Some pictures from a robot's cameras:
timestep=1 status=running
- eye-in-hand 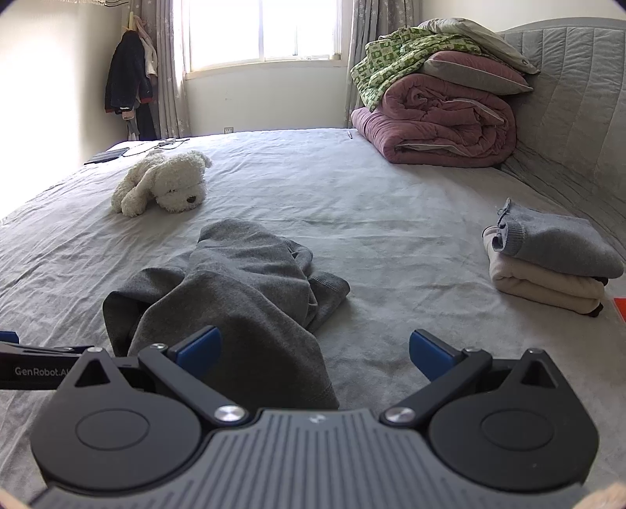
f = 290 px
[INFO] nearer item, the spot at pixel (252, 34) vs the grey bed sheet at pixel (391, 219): the grey bed sheet at pixel (391, 219)
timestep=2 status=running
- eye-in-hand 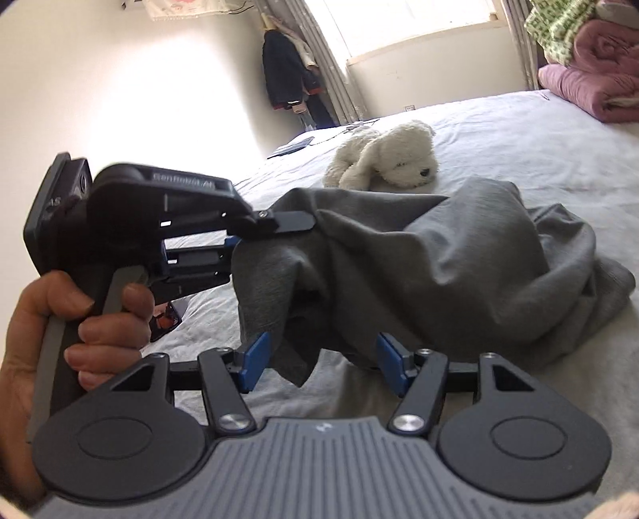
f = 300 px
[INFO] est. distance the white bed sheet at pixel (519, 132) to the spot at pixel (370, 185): 43.9 centimeters
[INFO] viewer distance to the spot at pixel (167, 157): 164.7 centimeters
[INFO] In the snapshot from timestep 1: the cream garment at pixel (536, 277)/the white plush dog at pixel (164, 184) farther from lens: the white plush dog
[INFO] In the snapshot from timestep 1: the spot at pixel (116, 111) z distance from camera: 181.8 centimeters
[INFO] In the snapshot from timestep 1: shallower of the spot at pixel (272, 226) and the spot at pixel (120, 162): the spot at pixel (272, 226)
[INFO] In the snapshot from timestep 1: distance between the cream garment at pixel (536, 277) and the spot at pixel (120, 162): 152.0 centimeters
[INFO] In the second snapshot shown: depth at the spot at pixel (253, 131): 223.0 centimeters
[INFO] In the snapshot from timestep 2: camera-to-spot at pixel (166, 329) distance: 44.7 centimeters
